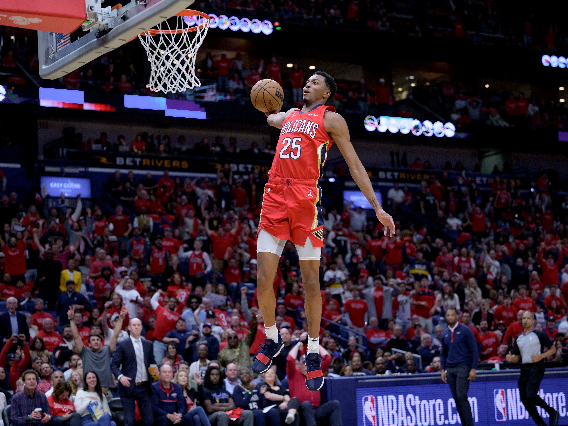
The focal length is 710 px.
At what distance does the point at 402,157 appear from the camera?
98.0 feet

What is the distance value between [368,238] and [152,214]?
635 centimetres

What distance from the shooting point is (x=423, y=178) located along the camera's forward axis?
88.7 feet

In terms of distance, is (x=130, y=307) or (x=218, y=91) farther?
(x=218, y=91)

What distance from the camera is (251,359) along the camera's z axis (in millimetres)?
12705

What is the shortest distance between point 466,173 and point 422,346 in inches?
527

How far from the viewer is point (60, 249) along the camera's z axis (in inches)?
593

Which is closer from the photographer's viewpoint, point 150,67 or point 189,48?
point 189,48

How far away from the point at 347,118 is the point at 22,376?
686 inches

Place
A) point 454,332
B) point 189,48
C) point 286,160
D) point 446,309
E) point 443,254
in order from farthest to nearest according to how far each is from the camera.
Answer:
point 443,254 → point 446,309 → point 454,332 → point 189,48 → point 286,160

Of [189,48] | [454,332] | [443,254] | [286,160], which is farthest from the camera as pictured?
[443,254]

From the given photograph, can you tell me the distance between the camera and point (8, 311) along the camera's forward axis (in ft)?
40.8

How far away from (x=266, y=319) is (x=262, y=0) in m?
22.6

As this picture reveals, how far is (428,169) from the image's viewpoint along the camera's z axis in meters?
27.2

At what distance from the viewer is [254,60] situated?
95.1 feet

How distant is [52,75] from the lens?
6926 mm

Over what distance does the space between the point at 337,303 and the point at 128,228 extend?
553 cm

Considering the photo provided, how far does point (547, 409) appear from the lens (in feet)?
40.8

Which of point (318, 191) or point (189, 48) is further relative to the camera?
point (189, 48)

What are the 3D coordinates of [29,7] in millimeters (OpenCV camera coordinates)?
(-2109, -1705, 5842)

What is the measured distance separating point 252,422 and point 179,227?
26.6 ft

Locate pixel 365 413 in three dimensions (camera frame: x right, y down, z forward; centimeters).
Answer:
(141, 347, 1224)

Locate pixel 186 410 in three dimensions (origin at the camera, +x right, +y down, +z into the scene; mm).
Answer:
(-1553, 3155, 11279)
